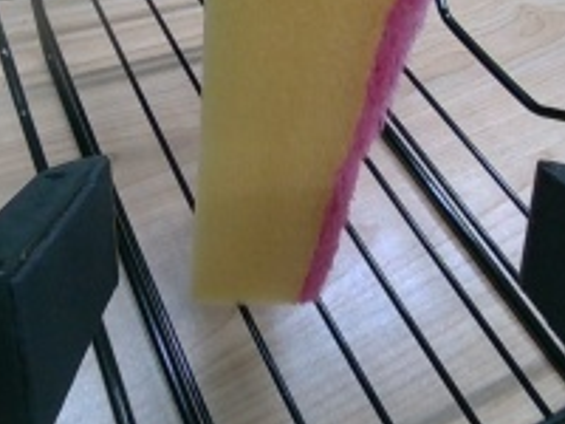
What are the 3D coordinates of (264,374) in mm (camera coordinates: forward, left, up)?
(176, 5, -45)

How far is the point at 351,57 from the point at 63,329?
53 mm

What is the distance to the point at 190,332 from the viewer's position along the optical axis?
0.590ft

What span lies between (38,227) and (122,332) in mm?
107

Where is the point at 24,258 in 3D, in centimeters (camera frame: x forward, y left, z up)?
(6.9, 3.0, -0.5)

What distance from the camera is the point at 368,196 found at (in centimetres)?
21.6

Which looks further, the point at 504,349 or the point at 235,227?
the point at 504,349

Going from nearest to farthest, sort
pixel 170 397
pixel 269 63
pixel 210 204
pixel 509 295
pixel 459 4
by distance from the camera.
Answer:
pixel 269 63 < pixel 210 204 < pixel 170 397 < pixel 509 295 < pixel 459 4

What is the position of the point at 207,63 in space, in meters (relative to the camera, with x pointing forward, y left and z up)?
(0.093, 0.012, 0.023)

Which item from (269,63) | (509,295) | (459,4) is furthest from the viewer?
(459,4)

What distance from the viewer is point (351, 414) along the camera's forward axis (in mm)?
173

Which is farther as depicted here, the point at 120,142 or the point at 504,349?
the point at 120,142

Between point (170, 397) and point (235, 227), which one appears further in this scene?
point (170, 397)

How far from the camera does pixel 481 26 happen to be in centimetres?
27.9

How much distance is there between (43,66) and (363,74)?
0.179 m

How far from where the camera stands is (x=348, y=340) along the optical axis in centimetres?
18.5

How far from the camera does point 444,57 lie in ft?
0.863

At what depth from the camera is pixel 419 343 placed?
186 mm

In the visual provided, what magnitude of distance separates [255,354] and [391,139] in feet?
0.323

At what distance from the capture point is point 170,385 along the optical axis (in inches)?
6.66

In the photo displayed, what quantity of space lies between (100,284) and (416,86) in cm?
18.9

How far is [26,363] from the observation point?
0.069m
